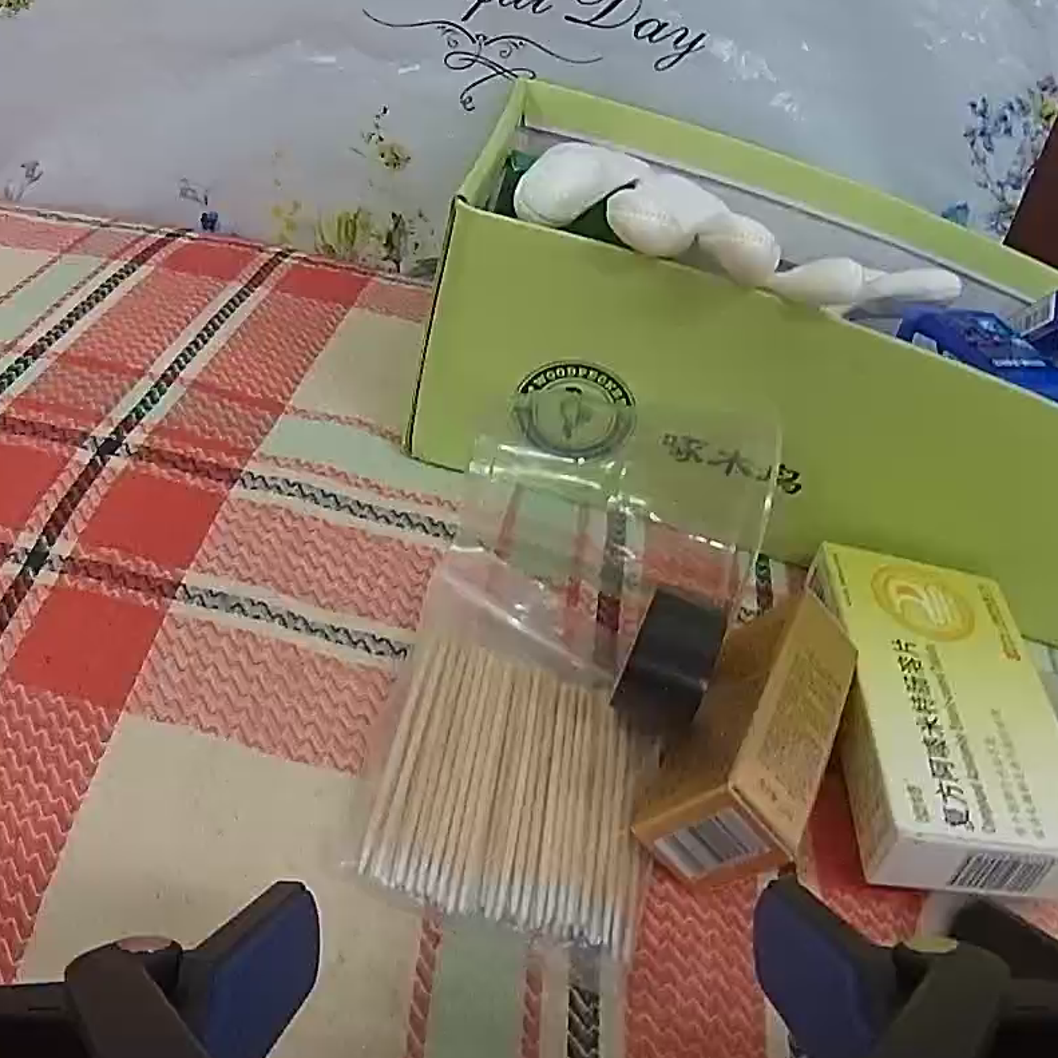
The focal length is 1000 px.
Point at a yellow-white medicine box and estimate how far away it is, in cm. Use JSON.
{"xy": [959, 721], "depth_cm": 25.1}
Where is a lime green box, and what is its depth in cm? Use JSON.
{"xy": [896, 450], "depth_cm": 28.3}
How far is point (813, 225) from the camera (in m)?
0.382
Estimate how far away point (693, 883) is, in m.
0.221
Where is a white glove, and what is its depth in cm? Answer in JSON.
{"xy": [656, 213], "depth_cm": 24.0}
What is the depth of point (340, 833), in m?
0.212
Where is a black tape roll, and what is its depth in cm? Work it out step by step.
Location: (669, 653)
Opposite edges: (644, 730), (698, 598)
Apparent size = sqrt((698 - 644)**2 + (730 - 598)**2) = 143 px
True size ~ 3.4 cm
Depth = focal length * true size / apparent size = 1000 * 3.4 / 143 = 23.8 cm
